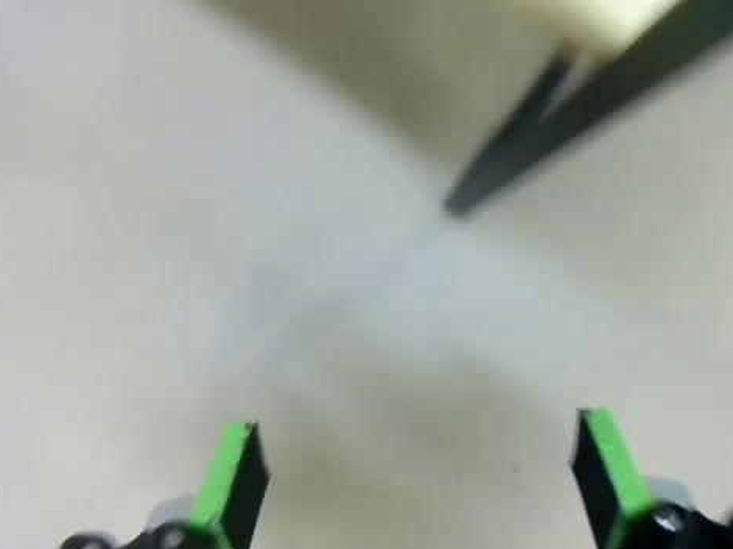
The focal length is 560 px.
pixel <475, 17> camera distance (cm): 25.0
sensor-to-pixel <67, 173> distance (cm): 23.3
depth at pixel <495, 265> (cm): 24.1
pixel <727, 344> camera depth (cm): 24.5
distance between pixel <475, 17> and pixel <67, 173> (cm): 20.8
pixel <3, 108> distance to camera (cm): 23.3
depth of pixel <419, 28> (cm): 24.8
